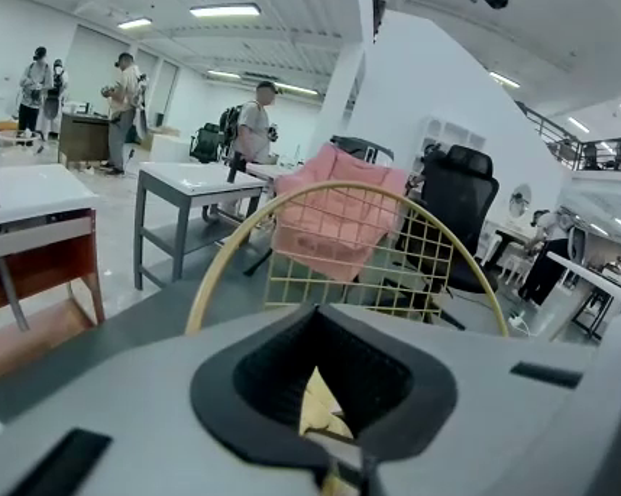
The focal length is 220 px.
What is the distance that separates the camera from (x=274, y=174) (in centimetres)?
198.4

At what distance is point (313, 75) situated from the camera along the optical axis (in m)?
3.98

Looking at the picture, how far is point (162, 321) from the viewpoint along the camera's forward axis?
796mm

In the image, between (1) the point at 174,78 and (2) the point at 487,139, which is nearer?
(2) the point at 487,139

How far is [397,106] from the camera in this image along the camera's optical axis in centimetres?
280.3

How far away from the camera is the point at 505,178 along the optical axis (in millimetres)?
2659

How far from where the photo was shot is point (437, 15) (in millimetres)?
3295

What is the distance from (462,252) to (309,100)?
5.62m

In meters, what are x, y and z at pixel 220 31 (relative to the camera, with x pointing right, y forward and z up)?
(-1.775, 2.636, 3.972)

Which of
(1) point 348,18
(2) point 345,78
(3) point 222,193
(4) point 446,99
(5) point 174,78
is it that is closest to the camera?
(3) point 222,193

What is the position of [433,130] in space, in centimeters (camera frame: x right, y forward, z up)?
(191.1, 271.5, 172.1)

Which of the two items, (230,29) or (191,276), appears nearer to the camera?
(191,276)

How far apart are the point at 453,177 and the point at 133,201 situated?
10.541 ft

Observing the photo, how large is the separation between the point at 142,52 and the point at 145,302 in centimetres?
632.2

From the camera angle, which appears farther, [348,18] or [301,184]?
[348,18]

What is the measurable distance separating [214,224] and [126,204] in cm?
160.7

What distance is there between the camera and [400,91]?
271.6 cm

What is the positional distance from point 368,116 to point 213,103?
416.8 centimetres

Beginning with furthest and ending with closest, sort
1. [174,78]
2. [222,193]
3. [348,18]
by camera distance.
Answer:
[174,78] > [348,18] > [222,193]

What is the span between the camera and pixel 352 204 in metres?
1.33

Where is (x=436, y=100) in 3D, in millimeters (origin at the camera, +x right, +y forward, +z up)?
(2024, 2600, 2240)

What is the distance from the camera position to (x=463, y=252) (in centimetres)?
42.3

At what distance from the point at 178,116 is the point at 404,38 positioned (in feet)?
17.69
